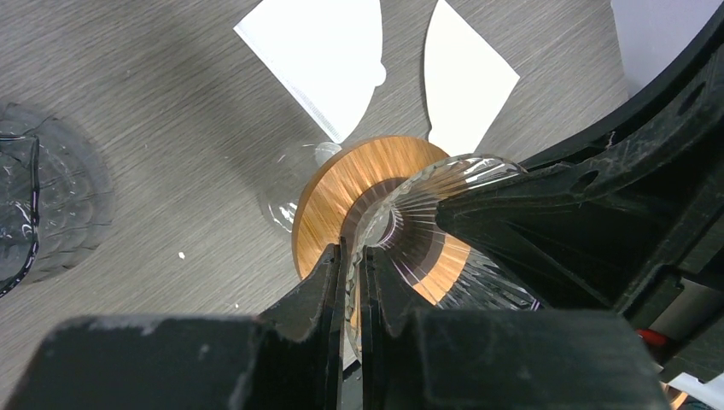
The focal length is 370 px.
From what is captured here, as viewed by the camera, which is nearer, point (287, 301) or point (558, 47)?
point (287, 301)

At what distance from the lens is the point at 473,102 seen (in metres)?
0.36

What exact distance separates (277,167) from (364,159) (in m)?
0.14

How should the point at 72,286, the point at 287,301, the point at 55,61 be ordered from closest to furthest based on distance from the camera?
1. the point at 287,301
2. the point at 55,61
3. the point at 72,286

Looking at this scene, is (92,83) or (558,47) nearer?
(92,83)

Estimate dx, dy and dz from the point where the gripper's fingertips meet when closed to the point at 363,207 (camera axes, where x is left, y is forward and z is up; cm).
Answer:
(-0.4, 2.4, 1.8)

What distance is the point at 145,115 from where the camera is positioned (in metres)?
0.25

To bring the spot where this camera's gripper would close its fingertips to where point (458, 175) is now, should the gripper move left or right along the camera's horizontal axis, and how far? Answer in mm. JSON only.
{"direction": "right", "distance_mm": 46}

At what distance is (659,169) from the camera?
0.09 metres

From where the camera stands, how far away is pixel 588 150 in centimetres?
12.6

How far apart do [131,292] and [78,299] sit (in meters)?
0.03

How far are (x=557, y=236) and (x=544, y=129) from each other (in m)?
0.33

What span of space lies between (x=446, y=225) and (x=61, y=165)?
0.20m

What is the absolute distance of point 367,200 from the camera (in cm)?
17.4

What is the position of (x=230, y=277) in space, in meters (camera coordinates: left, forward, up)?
(0.108, 0.300, -0.058)

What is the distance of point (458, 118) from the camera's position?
35.8cm

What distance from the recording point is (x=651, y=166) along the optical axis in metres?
0.09

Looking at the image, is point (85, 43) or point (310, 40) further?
point (310, 40)

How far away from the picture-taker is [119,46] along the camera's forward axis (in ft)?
0.78

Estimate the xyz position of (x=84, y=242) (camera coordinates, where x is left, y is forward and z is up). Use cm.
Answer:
(16.9, 22.3, -2.2)

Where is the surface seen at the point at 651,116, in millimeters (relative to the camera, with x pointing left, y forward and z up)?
(-86, 108, 26)

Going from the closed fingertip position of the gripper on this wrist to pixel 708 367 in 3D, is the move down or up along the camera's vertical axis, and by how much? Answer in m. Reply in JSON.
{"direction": "down", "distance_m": 0.027}

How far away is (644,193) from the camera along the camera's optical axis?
0.10m

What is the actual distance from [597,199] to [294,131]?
0.23m

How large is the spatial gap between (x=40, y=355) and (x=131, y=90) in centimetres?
26.5

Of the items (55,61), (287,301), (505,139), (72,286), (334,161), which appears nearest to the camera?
(287,301)

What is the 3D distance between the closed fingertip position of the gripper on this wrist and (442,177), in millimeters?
55
